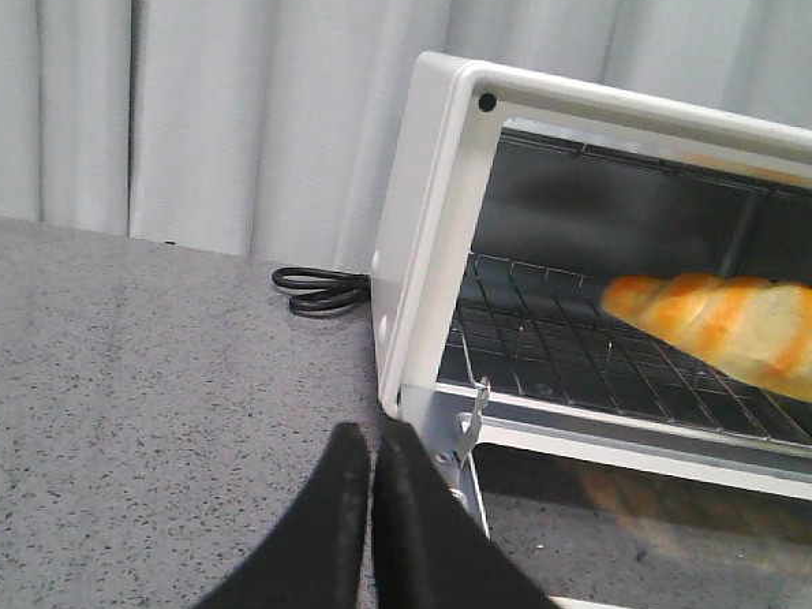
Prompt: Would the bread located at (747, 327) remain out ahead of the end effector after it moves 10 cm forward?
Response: Yes.

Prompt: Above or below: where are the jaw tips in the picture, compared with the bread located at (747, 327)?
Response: Below.

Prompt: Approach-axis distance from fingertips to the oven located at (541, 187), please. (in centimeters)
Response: 41.2 cm.

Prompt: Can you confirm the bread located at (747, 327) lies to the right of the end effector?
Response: Yes.

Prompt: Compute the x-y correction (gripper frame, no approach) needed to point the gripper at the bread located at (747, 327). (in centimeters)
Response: Right by 18.9 cm and down by 6.9 cm.

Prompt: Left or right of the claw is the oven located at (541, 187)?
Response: Right.

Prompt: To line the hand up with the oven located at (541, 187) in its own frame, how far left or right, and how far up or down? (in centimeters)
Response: Right by 13.3 cm and down by 4.3 cm.

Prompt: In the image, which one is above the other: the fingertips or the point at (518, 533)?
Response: The fingertips.

